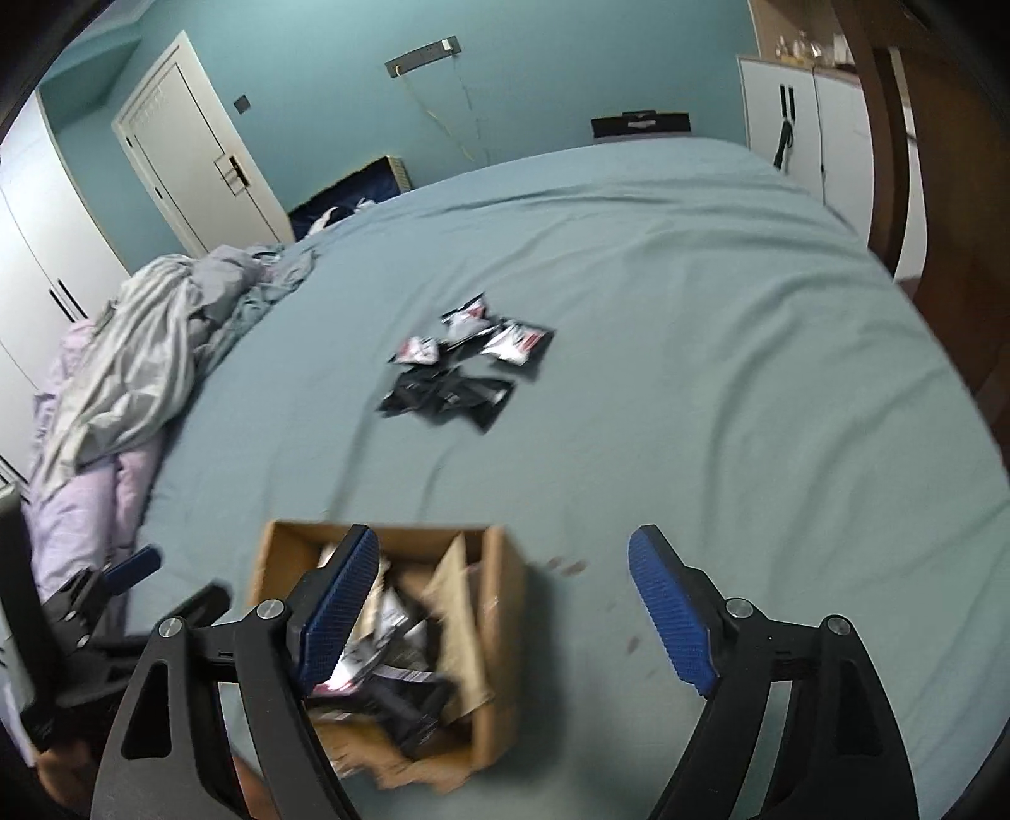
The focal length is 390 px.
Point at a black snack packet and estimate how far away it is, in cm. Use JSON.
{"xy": [521, 342], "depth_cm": 35.2}
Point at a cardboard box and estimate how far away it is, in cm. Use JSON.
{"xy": [289, 550], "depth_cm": 24.4}
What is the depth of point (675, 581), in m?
0.08
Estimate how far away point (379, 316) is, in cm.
50.2
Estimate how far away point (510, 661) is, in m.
0.18
